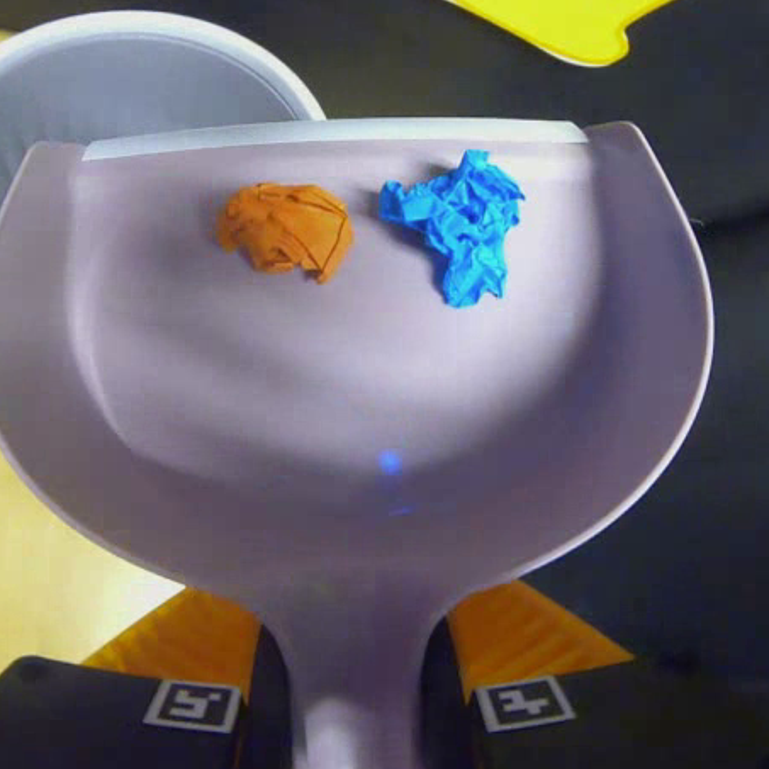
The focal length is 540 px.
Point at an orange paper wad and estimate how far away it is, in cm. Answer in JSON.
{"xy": [286, 226], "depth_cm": 15.8}
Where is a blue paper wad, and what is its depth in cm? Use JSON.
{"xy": [459, 224], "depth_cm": 15.7}
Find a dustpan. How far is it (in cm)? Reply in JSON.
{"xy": [348, 401], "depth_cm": 16.1}
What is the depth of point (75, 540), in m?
0.314
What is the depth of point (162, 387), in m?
0.158
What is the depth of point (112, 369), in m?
0.159
